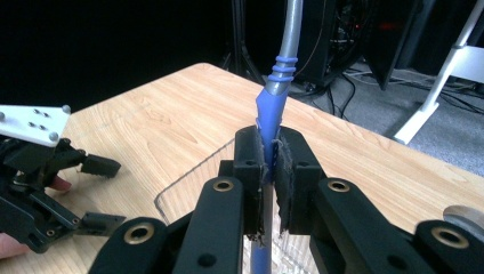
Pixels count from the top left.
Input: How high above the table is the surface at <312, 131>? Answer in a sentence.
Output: The surface at <312, 131> is 0.0cm above the table.
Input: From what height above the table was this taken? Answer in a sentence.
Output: The camera is 24.0cm above the table.
